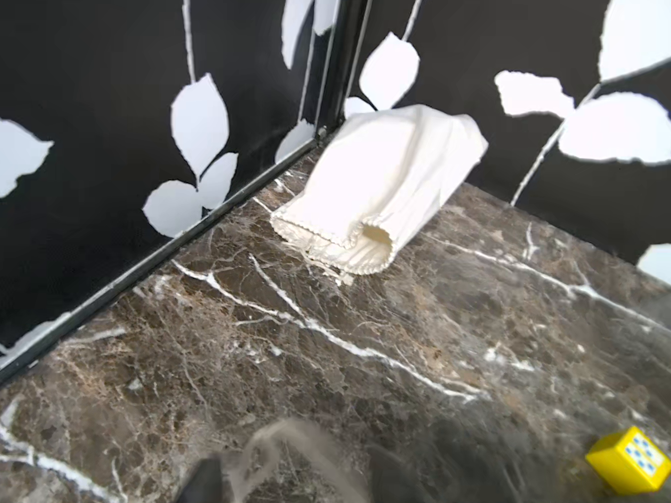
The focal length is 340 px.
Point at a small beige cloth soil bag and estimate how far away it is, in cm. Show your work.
Pixel: (398, 158)
Endpoints: (316, 260), (437, 111)
Size in the image = √((437 - 316)² + (260 - 111)²) = 192 px
Real size ≈ 19.5 cm
Distance = focal length × real size / size in the image = 340 × 19.5 / 192 = 34.5 cm
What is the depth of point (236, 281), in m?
0.31
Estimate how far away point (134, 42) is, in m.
0.25
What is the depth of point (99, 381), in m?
0.24
